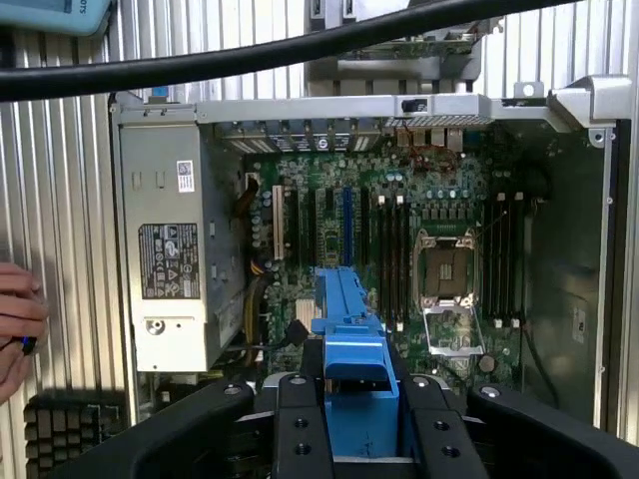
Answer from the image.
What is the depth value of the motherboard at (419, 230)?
46.5 centimetres
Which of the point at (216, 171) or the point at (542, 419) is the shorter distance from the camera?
the point at (542, 419)
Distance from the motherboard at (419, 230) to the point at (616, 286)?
20.0 centimetres
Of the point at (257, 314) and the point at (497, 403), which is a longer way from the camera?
the point at (257, 314)
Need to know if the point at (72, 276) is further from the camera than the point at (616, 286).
yes
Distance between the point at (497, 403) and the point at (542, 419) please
1.1 centimetres
